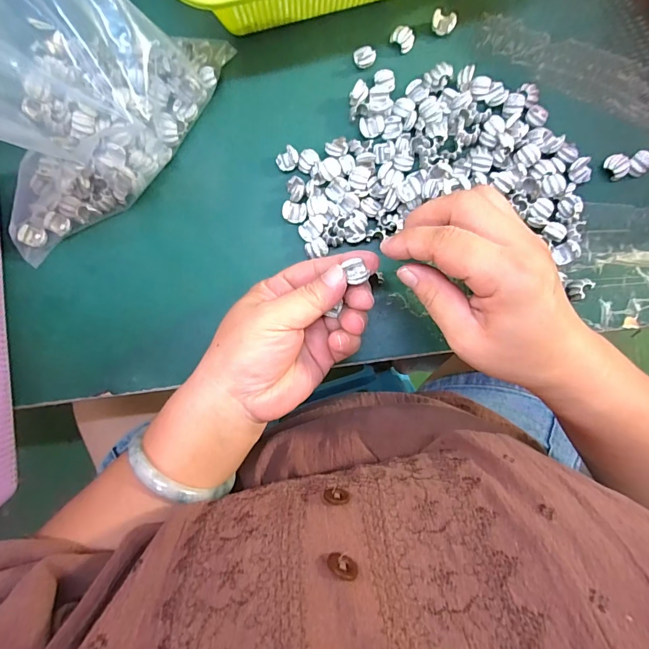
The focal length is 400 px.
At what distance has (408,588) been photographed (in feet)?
0.506

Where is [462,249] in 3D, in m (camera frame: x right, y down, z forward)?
(0.066, -0.036, 0.190)

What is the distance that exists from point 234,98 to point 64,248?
0.561 ft

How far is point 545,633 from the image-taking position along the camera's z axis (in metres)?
0.137

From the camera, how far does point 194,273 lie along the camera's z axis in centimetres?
29.8

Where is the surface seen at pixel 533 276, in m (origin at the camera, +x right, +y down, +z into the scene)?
(0.095, -0.022, 0.180)

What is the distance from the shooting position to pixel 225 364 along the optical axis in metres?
0.219

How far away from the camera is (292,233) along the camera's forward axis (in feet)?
0.955

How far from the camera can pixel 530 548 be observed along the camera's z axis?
15.8cm

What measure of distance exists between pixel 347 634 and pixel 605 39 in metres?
0.407

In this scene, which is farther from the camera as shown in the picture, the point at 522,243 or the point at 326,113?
the point at 326,113

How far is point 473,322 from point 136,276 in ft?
0.782

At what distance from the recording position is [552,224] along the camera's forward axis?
0.274m

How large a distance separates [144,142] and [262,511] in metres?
0.265

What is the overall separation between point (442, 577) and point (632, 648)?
0.200ft

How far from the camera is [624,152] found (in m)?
0.286

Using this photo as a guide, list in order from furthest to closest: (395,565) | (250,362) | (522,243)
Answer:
(250,362) → (522,243) → (395,565)

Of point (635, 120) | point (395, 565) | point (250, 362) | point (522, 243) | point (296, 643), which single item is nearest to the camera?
point (296, 643)

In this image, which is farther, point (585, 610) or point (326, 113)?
point (326, 113)

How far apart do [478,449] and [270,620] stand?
0.432ft

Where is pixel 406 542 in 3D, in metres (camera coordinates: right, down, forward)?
(0.035, 0.094, 0.170)

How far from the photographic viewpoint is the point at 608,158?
28.3 cm

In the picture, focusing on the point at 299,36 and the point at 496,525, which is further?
the point at 299,36
